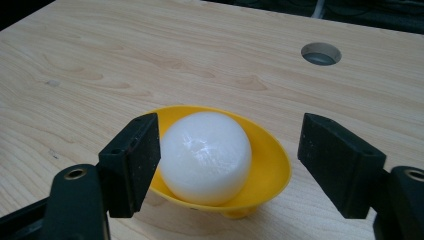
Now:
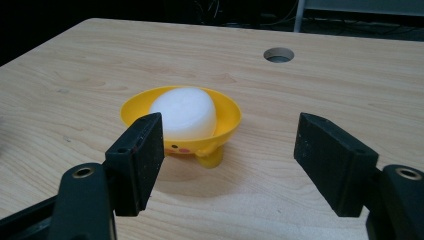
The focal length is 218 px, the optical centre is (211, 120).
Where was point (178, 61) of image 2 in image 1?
[193, 52]
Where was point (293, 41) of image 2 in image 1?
[339, 35]
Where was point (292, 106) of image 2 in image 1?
hidden
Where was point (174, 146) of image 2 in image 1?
[193, 209]
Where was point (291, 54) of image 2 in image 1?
[337, 54]
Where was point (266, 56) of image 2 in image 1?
[303, 53]
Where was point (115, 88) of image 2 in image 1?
[115, 85]
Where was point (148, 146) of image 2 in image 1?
on the gripper
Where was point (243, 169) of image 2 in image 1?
[280, 226]
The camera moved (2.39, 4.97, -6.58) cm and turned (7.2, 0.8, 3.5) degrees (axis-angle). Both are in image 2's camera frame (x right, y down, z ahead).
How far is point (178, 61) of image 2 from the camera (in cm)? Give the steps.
Same point in image 1: (193, 52)
Lens distortion: small
Without the rotation = (193, 52) rotated by (-7.2, -0.8, -3.5) degrees = (187, 82)
Shift in y = 82 - 61 = 21 px
Pixels from centre = 82 - 120 = -38 px
Depth = (focal length × move down - pixels from centre × move ahead) / shift = (218 × 4.97 - (-38) × (-6.58)) / 21 = (1083.46 - 250.04) / 21 = 833.42 / 21 = 39.7 cm
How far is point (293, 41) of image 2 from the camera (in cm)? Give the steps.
Same point in image 1: (339, 35)
Lens distortion: small
Without the rotation = (339, 35) rotated by (-7.2, -0.8, -3.5) degrees = (325, 59)
Shift in x = 325 - 293 = 32 px
Pixels from centre = 325 - 211 = 114 px
Depth = (focal length × move right - pixels from centre × move ahead) / shift = (218 × 2.39 - 114 × (-6.58)) / 32 = (521.02 - (-750.12)) / 32 = 1271.14 / 32 = 39.7 cm
